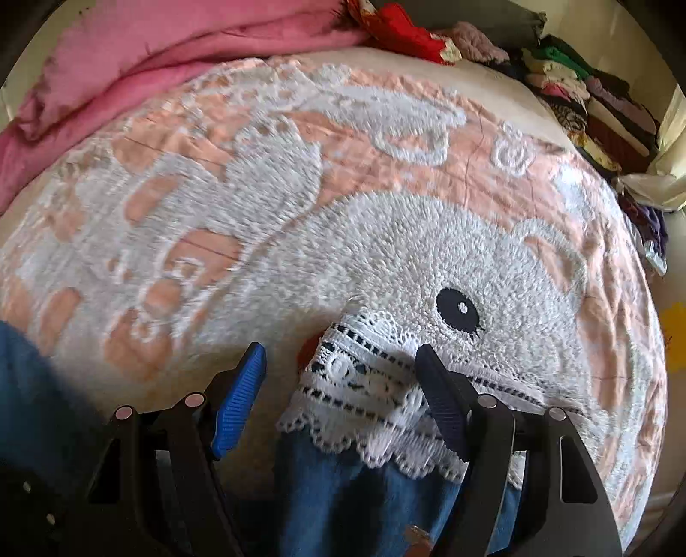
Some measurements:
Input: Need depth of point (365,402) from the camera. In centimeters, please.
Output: 9.9 cm
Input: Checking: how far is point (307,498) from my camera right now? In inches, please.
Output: 2.8 in
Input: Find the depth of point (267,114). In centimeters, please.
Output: 22.3 cm
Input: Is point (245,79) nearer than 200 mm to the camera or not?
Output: No
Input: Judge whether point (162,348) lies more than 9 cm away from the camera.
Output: Yes
